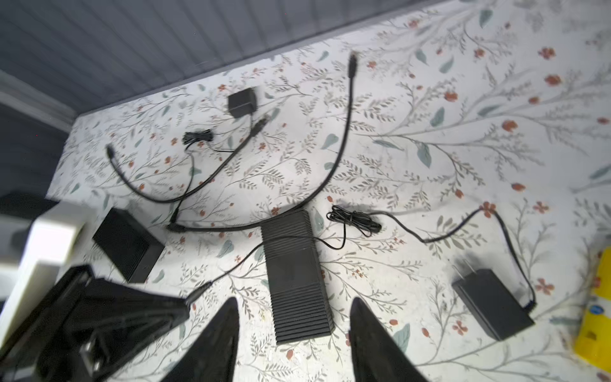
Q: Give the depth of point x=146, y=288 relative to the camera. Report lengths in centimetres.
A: 36.0 cm
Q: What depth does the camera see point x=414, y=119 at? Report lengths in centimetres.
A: 30.4 cm
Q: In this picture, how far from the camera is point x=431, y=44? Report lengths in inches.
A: 13.0 in
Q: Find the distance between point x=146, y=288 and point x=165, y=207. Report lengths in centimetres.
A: 13.2 cm
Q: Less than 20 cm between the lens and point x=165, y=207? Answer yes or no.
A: no
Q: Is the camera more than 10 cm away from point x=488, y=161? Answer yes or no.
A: yes
